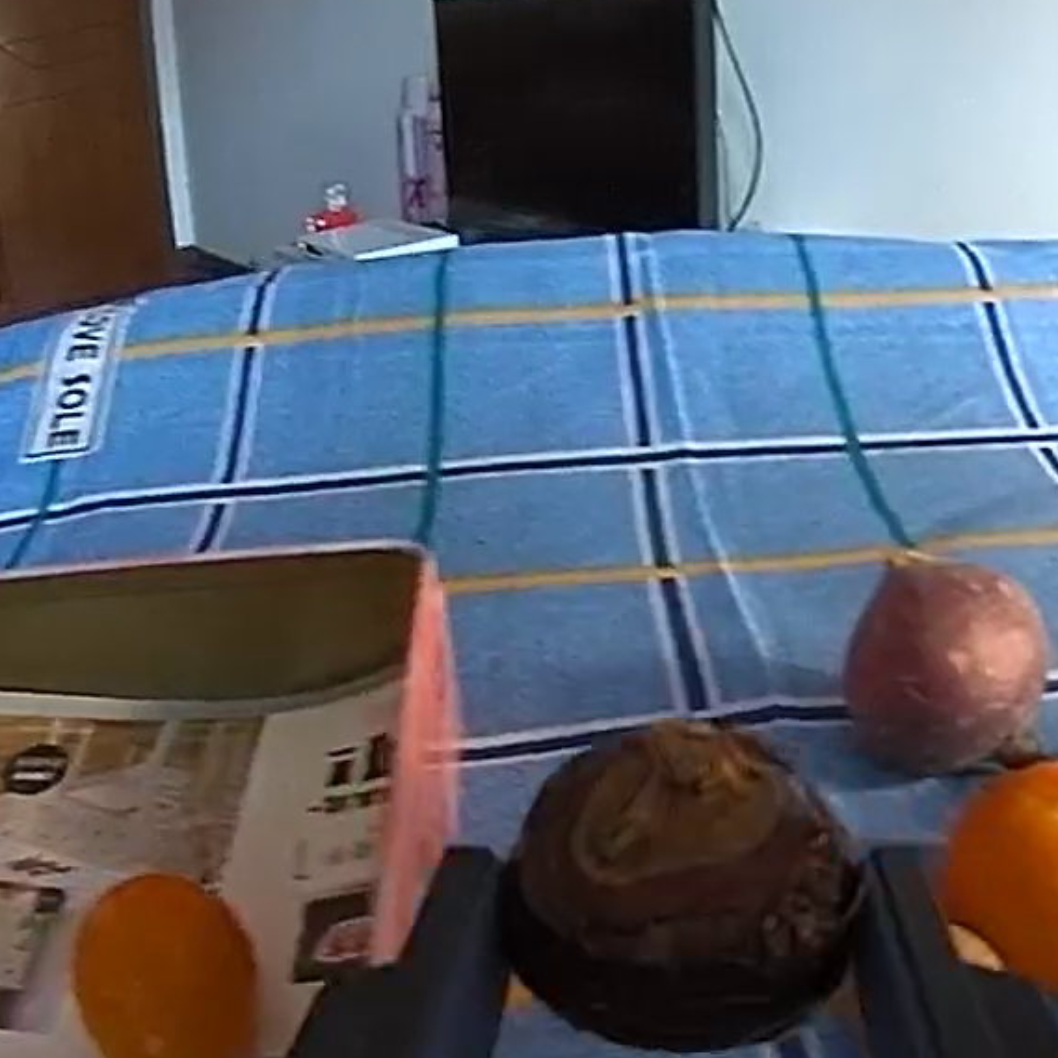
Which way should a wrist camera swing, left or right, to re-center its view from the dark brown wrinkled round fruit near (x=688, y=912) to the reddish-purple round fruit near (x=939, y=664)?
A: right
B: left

A

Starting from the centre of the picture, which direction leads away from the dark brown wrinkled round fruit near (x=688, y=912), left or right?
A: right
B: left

B

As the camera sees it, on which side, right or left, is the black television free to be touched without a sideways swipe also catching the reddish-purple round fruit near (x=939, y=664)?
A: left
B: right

A

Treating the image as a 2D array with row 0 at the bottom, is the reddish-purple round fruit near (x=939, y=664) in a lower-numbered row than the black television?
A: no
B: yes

B

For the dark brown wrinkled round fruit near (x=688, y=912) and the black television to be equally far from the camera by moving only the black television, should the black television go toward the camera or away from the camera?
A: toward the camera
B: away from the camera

A

